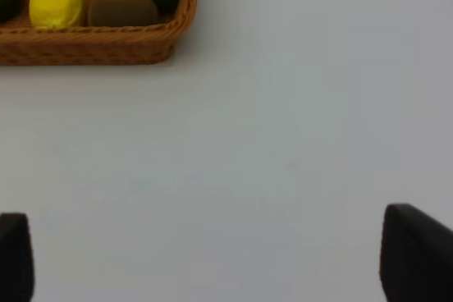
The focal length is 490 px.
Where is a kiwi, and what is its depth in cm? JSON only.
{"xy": [120, 10], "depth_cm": 54.3}
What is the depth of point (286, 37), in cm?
57.7
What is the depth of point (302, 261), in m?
0.40
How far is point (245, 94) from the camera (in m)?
0.52
